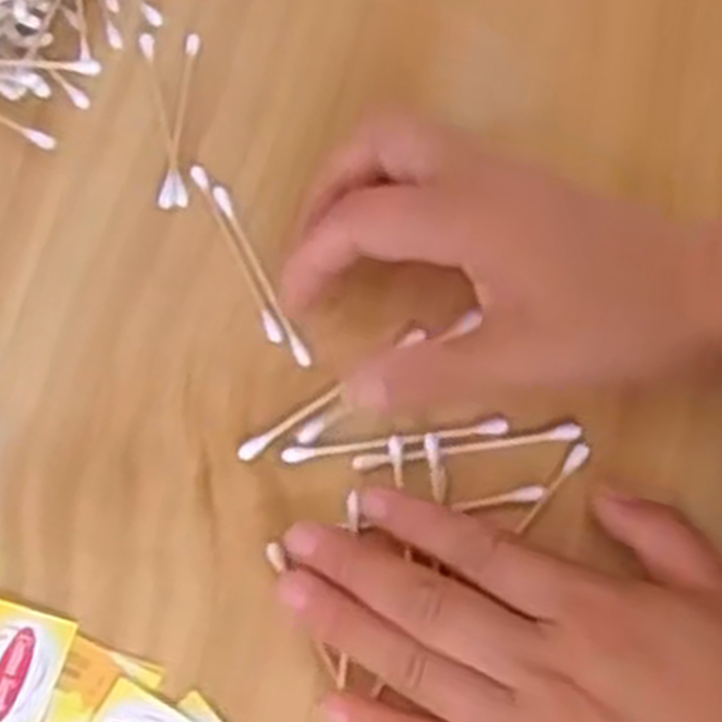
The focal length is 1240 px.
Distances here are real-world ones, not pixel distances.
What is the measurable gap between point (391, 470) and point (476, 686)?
0.248 ft

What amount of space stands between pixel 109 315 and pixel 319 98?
0.359 ft

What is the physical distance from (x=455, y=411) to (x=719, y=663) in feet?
0.37

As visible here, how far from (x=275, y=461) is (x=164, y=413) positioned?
0.04 metres

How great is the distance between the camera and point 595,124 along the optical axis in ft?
1.42

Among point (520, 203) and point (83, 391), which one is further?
point (83, 391)

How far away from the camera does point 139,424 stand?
405 mm

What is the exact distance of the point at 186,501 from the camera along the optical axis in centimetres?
39.6

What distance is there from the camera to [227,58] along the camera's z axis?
45.4 centimetres

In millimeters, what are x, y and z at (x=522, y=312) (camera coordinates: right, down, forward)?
(46, -14, 350)

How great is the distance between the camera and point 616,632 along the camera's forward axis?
1.103 feet

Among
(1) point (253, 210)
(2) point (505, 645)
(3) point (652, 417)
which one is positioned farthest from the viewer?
(1) point (253, 210)

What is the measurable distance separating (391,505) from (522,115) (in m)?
0.15

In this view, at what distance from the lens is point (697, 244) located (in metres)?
0.36

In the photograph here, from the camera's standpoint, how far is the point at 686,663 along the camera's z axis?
1.081ft

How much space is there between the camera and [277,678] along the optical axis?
373 millimetres

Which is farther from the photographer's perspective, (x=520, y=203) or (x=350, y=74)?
(x=350, y=74)

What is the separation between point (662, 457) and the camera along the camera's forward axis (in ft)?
1.26

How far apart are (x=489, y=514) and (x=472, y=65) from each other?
16.9cm

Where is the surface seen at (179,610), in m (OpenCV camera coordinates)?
(-0.055, 0.076, 0.383)

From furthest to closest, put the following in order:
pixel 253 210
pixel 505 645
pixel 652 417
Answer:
1. pixel 253 210
2. pixel 652 417
3. pixel 505 645

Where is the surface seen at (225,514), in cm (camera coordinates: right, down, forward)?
(-4.2, 4.8, 39.4)

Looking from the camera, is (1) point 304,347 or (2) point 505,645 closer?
(2) point 505,645
